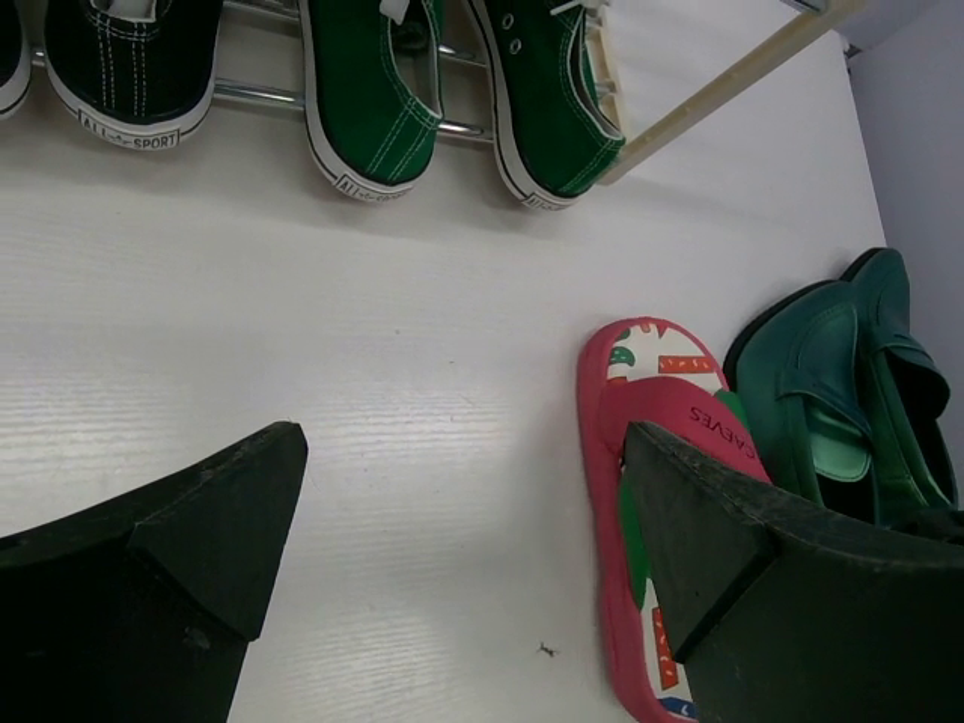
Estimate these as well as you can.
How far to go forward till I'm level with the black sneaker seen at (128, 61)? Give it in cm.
The black sneaker seen at (128, 61) lies ahead of the gripper tips, along the gripper axis, by 15.1 cm.

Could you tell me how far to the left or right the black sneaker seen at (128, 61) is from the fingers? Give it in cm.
To be in line with the black sneaker seen at (128, 61), the fingertips should slide 13.0 cm to the left.

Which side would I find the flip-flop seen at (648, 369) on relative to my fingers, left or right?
To bring the tool in line with the flip-flop seen at (648, 369), nudge it right.

